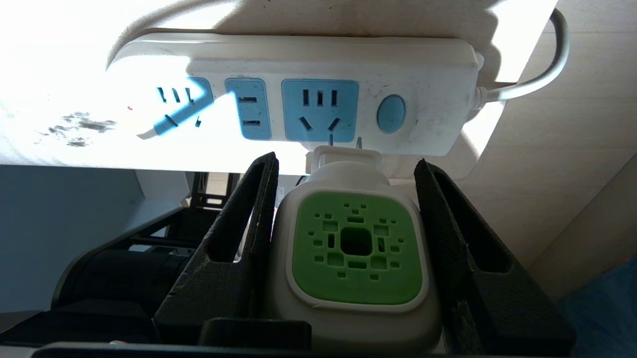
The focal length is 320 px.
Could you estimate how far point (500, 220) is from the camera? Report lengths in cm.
Approximately 144.2 centimetres
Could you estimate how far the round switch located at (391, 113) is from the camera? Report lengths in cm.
Approximately 15.1 centimetres
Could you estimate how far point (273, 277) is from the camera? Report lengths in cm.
Approximately 7.9 centimetres
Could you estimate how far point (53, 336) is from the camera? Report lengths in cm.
Approximately 36.1 centimetres
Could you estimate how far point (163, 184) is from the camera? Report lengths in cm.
Approximately 105.6 centimetres
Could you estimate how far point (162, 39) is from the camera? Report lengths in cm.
Approximately 14.4 centimetres
